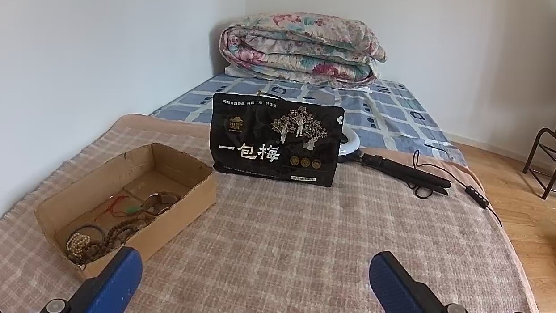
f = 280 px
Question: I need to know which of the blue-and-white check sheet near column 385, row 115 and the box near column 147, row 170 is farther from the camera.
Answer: blue-and-white check sheet

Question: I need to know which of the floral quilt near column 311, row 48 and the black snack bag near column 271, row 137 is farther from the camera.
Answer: floral quilt

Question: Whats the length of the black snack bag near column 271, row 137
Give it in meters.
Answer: 0.233

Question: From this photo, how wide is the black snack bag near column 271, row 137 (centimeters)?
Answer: 14.6

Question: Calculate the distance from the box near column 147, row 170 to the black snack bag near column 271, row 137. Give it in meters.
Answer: 0.244

